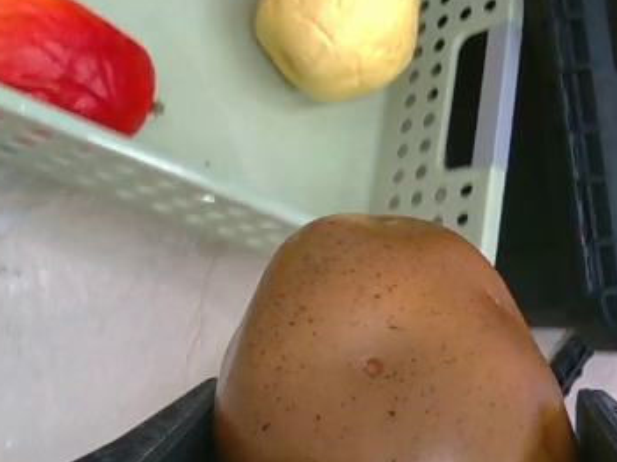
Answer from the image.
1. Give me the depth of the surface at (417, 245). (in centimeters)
13.1 cm
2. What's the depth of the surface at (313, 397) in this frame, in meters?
0.113 m
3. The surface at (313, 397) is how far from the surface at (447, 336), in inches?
0.9 in
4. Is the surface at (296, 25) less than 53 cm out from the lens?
Yes
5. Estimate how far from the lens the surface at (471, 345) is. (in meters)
0.116 m
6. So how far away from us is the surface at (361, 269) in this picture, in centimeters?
12.6 cm
